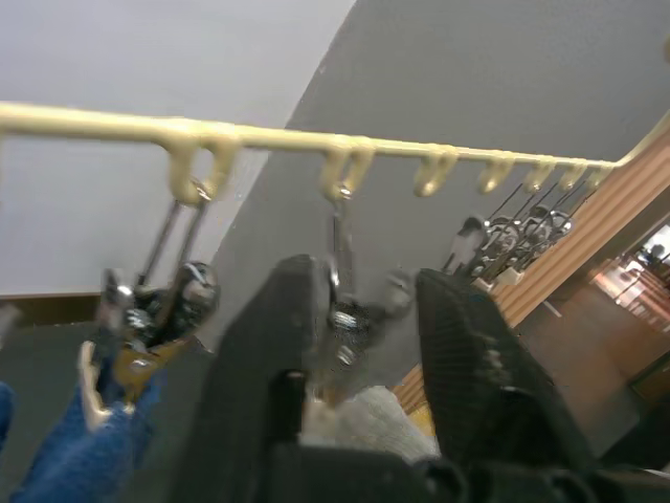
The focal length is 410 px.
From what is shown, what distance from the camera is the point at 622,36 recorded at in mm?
565

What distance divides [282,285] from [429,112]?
29.41 inches

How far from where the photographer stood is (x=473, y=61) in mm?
698

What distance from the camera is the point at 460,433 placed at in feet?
0.227

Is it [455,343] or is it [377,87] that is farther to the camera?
[377,87]

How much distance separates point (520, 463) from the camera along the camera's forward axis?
0.064m

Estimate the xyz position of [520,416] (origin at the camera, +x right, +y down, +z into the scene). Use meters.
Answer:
(0.030, 0.027, 0.065)

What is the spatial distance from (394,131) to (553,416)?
30.84 inches

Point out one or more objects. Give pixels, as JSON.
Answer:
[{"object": "metal clip", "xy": [340, 315]}]

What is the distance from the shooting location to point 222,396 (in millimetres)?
60

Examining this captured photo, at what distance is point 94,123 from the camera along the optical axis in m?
0.104

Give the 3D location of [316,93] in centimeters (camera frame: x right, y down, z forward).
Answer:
(-3.9, -33.2, 87.0)

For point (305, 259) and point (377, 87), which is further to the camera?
point (377, 87)

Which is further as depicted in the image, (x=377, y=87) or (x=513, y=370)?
(x=377, y=87)

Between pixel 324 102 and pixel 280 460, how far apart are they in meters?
0.885

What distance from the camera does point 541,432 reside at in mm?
63

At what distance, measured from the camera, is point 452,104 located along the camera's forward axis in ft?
2.411

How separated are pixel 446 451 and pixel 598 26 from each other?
0.715 meters
